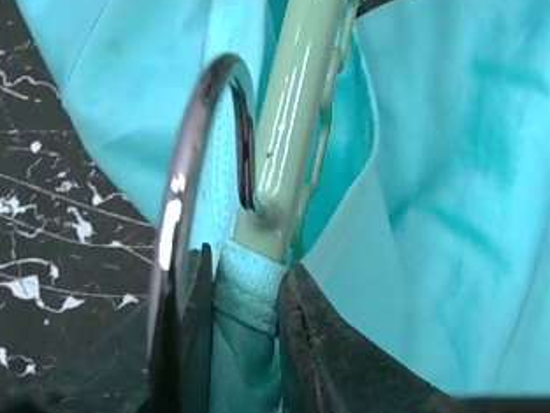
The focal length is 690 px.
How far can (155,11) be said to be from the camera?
1.206 feet

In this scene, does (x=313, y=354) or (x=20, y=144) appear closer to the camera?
(x=313, y=354)

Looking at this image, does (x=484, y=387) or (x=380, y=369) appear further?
(x=484, y=387)

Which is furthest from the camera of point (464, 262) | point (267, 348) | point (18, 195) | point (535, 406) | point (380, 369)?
point (18, 195)

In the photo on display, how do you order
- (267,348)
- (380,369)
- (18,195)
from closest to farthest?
(380,369) < (267,348) < (18,195)

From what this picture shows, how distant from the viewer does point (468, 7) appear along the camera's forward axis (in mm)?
332

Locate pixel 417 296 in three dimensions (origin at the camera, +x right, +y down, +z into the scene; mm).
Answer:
(67, 42, 328)

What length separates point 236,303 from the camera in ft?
0.46

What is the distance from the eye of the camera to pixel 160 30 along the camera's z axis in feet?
1.20

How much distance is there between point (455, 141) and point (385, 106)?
3.7 cm

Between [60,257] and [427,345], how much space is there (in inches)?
8.00

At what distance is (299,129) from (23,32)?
29.6 cm

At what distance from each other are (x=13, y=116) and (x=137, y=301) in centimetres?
13.0

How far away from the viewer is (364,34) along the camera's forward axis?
34.1 cm

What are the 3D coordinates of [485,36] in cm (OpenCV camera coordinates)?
(10.0, -8.1, 32.8)

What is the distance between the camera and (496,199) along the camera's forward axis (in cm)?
32.0

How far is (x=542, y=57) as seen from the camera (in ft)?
1.04

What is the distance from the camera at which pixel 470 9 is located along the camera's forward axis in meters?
0.33

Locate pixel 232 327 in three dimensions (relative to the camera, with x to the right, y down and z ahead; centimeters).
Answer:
(-0.9, 2.4, 14.0)

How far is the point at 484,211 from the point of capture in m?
0.32

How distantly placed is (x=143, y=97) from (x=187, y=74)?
0.087ft

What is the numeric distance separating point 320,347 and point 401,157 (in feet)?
0.81
